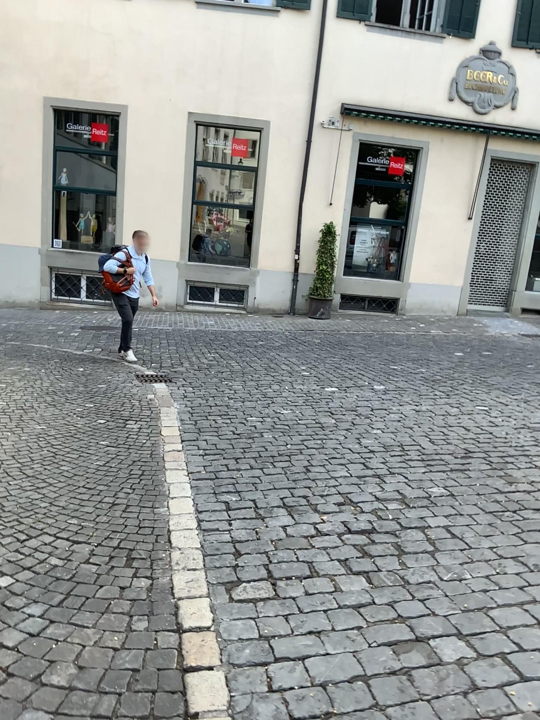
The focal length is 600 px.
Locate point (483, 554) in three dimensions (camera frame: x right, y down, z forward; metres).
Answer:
(1.02, 0.95, 2.89)

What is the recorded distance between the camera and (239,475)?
3861 mm

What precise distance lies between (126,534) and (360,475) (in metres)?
1.62

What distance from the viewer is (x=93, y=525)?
3025mm

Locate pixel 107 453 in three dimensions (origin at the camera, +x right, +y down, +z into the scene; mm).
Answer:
(-1144, 661, 4168)

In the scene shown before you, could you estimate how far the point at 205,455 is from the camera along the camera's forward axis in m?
4.22

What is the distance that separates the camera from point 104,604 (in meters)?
2.34

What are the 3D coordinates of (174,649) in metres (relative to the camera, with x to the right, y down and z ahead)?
(-0.34, 1.02, 2.10)

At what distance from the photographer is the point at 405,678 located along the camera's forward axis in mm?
1990

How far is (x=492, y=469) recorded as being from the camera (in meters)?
4.08

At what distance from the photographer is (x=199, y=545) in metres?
2.89

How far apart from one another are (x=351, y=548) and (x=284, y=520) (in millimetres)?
443

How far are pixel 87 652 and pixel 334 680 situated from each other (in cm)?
84

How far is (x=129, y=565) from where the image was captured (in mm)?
2662

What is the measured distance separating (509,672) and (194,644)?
3.56ft

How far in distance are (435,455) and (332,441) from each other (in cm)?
78

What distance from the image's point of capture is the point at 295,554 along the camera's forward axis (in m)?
2.85
